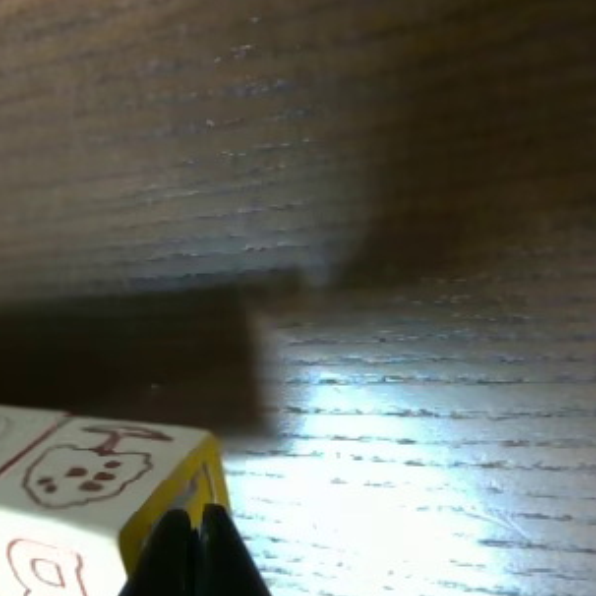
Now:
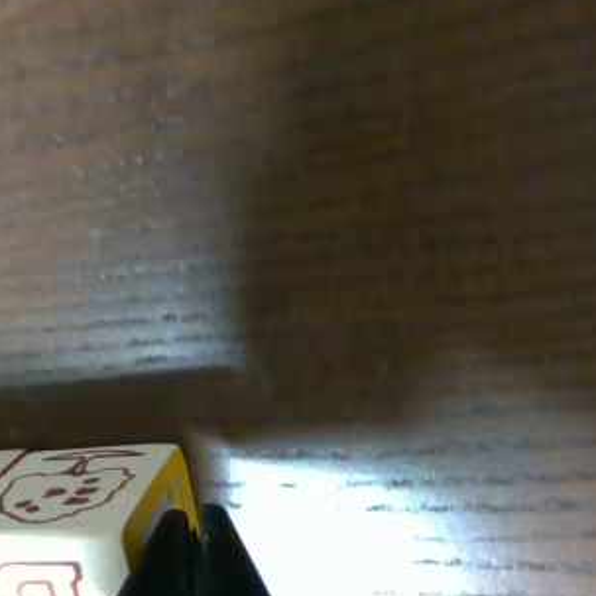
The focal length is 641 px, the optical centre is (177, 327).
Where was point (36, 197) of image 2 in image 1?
[186, 178]
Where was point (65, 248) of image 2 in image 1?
[212, 225]
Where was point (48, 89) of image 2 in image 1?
[203, 79]
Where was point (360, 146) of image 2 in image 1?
[501, 135]
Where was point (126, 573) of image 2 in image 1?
moved
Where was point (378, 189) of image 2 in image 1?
[515, 175]
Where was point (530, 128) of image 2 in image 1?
out of view
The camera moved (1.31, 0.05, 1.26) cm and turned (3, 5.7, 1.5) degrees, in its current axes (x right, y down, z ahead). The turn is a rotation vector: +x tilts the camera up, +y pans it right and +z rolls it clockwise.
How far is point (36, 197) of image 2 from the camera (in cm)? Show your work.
In image 1: (186, 178)
Lens distortion: small
With the camera's turn undone = (186, 178) rotated by (-3, -5.7, -1.5) degrees = (119, 213)
Disparity in x = 119 − 36 = 83 px
Pixels from centre = 119 − 177 = -58 px
Depth = (focal length × move right − pixels from centre × move ahead) / disparity = (641 × 1.31 − (-58) × 1.26) / 83 = (839.71 − (-73.08)) / 83 = 912.79 / 83 = 11.0 cm
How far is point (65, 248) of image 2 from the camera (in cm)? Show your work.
In image 1: (212, 225)
Lens distortion: small
With the camera's turn undone = (212, 225) rotated by (-3, -5.7, -1.5) degrees = (146, 259)
Disparity in x = 146 − 65 = 81 px
Pixels from centre = 146 − 177 = -31 px
Depth = (focal length × move right − pixels from centre × move ahead) / disparity = (641 × 1.31 − (-31) × 1.26) / 81 = (839.71 − (-39.06)) / 81 = 878.77 / 81 = 10.8 cm
